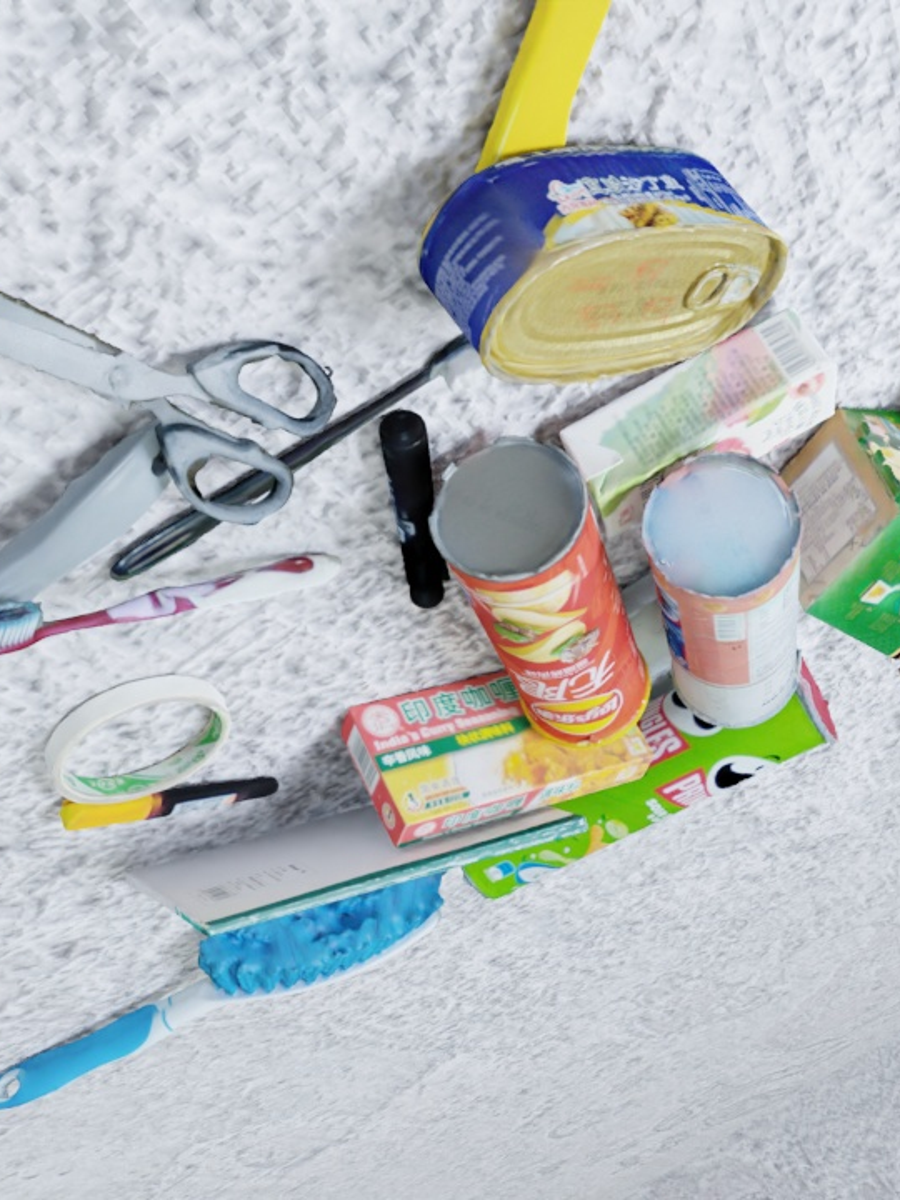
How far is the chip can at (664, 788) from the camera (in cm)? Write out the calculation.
Opposite edges: (464, 867), (826, 698)
Actual span across the view ≈ 23.9 cm
Apparent span = √((826 − 464)² + (867 − 698)²) = 400 px
Focal length ≈ 1530 px
Depth = focal length × actual span ÷ apparent span = 1530 × 23.9 ÷ 400 = 91.4 cm
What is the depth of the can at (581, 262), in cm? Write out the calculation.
Opposite edges: (435, 298), (780, 237)
Actual span across the view ≈ 12.8 cm
Apparent span = √((780 − 435)² + (298 − 237)²) = 350 px
Depth = focal length × actual span ÷ apparent span = 1530 × 12.8 ÷ 350 = 56.0 cm
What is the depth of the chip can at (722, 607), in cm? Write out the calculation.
Opposite edges: (704, 454), (764, 720)
Actual span across the view ≈ 13.3 cm
Apparent span = √((764 − 704)² + (720 − 454)²) = 273 px
Depth = focal length × actual span ÷ apparent span = 1530 × 13.3 ÷ 273 = 74.5 cm
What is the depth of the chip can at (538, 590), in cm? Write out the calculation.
Opposite edges: (479, 450), (619, 732)
Actual span across the view ≈ 15.1 cm
Apparent span = √((619 − 479)² + (732 − 450)²) = 315 px
Depth = focal length × actual span ÷ apparent span = 1530 × 15.1 ÷ 315 = 73.3 cm
